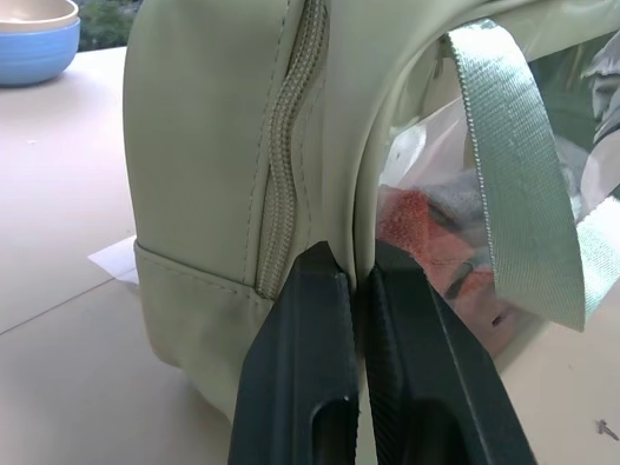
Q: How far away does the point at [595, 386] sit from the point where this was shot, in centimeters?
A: 20.2
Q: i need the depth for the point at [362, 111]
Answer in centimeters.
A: 8.0
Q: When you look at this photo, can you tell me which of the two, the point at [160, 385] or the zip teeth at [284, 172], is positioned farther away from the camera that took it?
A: point at [160, 385]
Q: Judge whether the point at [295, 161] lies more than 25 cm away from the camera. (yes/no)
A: no
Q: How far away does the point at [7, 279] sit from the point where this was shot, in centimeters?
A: 22.4
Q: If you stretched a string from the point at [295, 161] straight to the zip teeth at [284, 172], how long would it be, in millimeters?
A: 4
